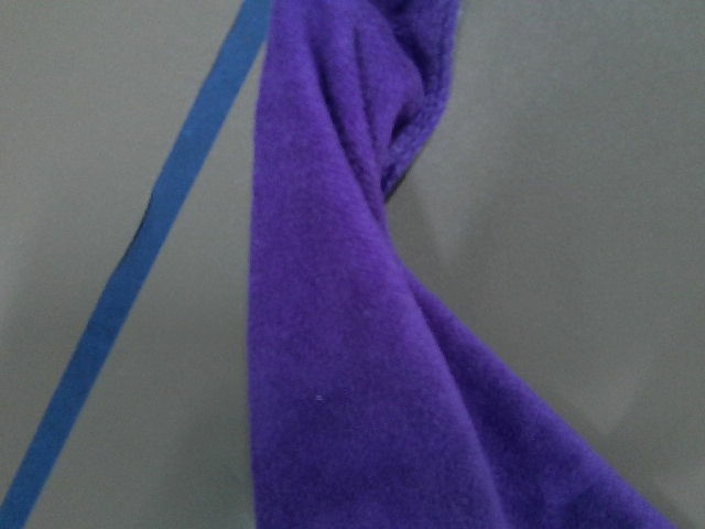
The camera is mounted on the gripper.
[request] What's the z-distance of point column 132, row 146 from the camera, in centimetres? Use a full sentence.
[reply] From where the picture was taken, point column 132, row 146 is about 14.5 cm away.
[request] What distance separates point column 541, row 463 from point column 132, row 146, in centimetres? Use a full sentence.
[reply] Point column 132, row 146 lies at a distance from point column 541, row 463 of about 14.1 cm.
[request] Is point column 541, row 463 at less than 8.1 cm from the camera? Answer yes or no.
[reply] No.
